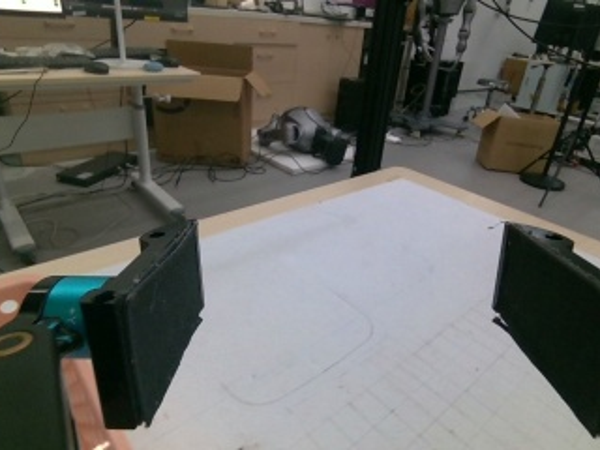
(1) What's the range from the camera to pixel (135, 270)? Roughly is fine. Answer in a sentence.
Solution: Pixel (135, 270) lies at roughly 7 centimeters from the camera.
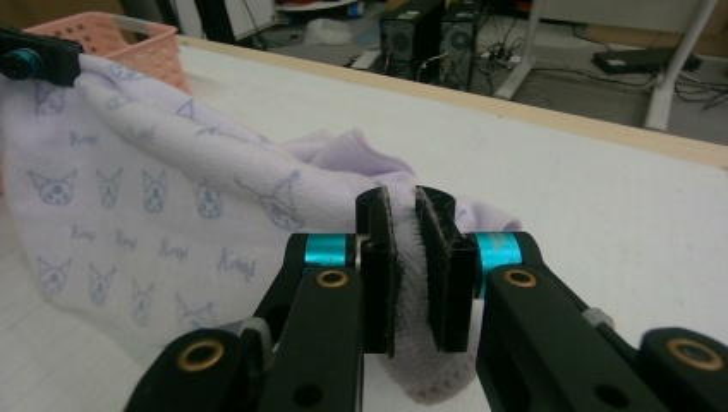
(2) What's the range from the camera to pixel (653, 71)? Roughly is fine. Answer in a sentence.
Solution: Pixel (653, 71) lies at roughly 179 centimeters from the camera.
